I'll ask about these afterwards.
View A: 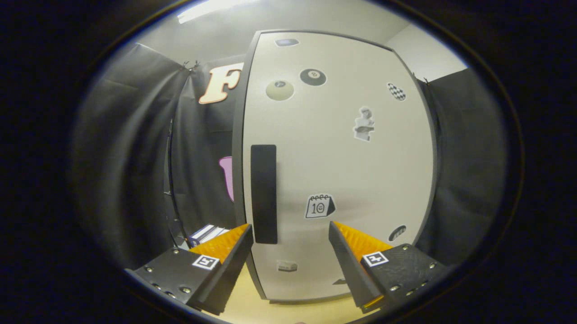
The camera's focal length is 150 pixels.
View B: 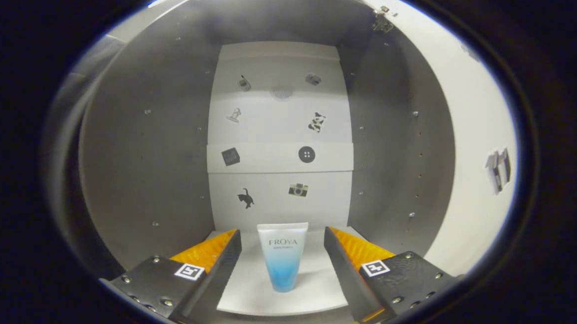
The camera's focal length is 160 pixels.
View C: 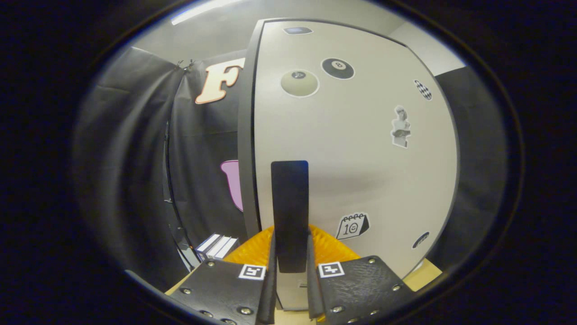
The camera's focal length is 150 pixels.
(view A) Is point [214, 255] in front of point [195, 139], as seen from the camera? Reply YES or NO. YES.
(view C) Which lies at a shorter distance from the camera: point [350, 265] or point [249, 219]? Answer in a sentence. Point [350, 265] sits closer.
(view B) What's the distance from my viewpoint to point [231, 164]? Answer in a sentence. The camera is 34.0 centimeters from point [231, 164].
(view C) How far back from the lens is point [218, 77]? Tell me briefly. Close to 55.0 centimeters.
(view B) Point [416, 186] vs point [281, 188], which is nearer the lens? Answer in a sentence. That's point [416, 186].
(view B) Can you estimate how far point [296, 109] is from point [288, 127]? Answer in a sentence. It's about 5.5 centimeters.
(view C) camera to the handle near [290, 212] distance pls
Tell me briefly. Somewhere near 12.3 centimeters.
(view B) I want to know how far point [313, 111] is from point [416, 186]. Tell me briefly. 28.3 centimeters
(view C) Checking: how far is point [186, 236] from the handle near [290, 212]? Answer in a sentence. I'd say 89.5 centimeters.
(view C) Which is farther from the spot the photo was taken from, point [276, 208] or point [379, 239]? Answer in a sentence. Point [379, 239] is further.
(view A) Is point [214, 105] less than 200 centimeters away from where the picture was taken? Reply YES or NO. YES.
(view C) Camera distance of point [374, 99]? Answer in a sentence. It's roughly 14.3 centimeters from the lens.
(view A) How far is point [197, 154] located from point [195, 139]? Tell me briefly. About 9.3 centimeters.
